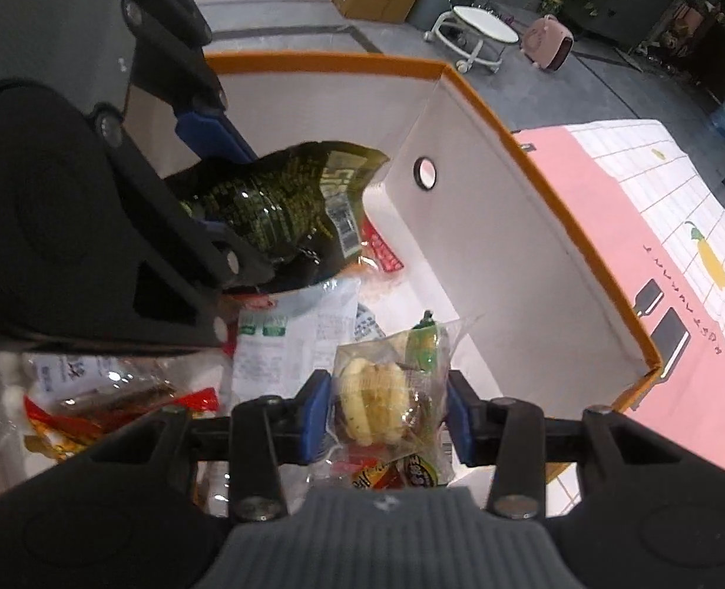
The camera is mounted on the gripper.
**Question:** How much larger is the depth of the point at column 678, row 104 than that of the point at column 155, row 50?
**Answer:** 255.2 cm.

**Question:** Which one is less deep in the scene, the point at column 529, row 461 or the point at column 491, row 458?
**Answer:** The point at column 529, row 461.

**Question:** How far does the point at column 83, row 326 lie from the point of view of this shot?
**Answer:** 6.6 cm.

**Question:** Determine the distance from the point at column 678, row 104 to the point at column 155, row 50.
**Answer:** 393.3 cm.

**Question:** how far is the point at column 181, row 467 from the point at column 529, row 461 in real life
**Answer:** 6.2 cm.

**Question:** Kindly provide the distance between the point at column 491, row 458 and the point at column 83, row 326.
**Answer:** 8.7 cm.

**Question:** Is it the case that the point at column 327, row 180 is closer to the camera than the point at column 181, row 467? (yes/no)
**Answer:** No.

